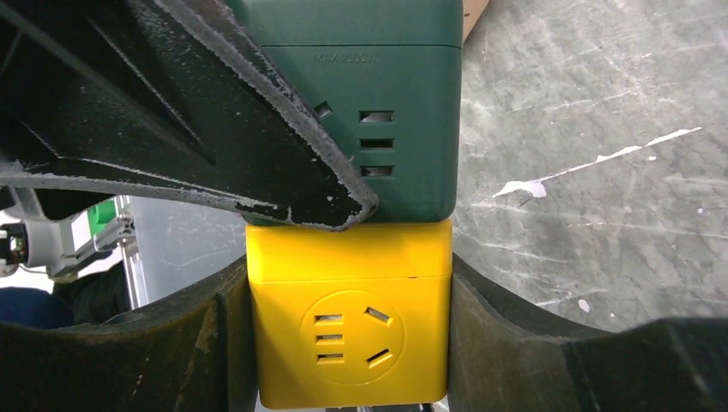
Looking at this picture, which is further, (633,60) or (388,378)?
(633,60)

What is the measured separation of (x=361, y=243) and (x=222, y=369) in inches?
1.78

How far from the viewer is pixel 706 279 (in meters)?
0.20

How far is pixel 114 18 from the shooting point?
6.7cm

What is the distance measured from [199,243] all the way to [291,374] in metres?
0.46

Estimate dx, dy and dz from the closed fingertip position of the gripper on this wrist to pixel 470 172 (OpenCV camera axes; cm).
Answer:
(8.0, -4.3, 12.8)

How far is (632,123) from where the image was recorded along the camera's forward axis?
21.7 cm

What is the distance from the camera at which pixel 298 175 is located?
0.08m

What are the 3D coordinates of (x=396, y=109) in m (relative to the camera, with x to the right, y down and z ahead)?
(0.006, -0.022, 0.088)

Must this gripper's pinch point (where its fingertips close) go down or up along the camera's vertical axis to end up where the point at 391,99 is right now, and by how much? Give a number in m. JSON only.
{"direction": "up", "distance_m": 0.043}

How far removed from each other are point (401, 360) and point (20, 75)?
0.11 metres

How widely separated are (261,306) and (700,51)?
0.830ft

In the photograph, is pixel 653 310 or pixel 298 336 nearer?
pixel 298 336

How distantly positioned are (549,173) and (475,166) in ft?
0.17

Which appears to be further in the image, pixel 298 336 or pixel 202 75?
pixel 298 336

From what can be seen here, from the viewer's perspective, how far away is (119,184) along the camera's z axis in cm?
8.2

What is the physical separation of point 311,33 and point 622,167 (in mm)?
214

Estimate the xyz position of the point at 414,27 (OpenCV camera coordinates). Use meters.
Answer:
(0.010, -0.040, 0.084)

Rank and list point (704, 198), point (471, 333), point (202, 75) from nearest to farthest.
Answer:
point (202, 75) < point (471, 333) < point (704, 198)

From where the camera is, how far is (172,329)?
0.220ft

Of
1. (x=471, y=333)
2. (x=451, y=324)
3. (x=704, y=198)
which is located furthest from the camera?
(x=704, y=198)

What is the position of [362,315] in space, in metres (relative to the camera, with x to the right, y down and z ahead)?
(-0.002, 0.031, 0.103)

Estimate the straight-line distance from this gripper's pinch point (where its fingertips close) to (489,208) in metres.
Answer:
0.15

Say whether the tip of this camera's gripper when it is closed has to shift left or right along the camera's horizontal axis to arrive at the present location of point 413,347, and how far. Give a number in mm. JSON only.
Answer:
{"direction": "right", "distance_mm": 18}

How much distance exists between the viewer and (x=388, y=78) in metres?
0.09

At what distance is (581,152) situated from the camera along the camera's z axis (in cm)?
23.3

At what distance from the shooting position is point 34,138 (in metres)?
0.08
